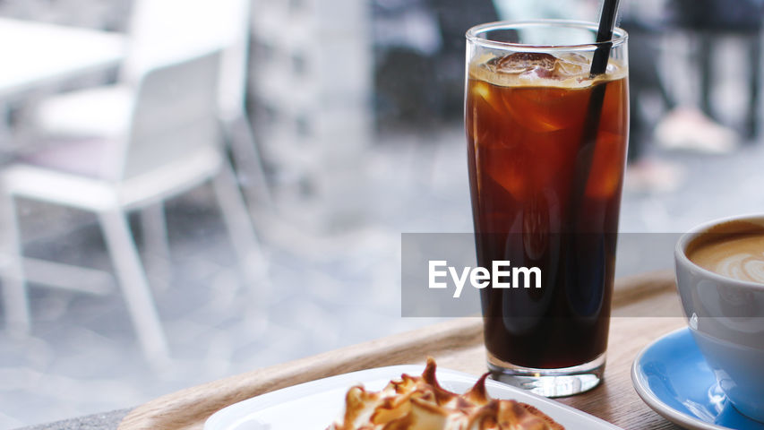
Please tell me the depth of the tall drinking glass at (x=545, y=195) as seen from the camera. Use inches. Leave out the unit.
26.5

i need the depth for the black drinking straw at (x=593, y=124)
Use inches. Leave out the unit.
26.4

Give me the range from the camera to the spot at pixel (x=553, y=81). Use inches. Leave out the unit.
26.1

